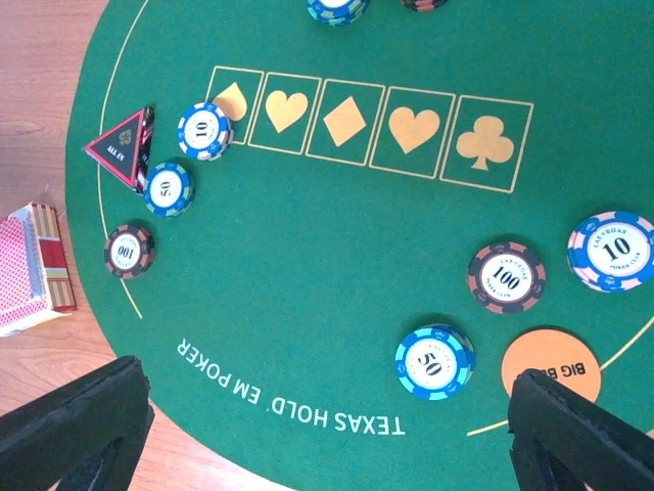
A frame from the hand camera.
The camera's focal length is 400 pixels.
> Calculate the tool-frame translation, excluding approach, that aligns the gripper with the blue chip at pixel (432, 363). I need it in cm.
5.6 cm right, 8.6 cm down.
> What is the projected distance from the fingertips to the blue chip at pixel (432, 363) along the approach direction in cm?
10.4 cm.
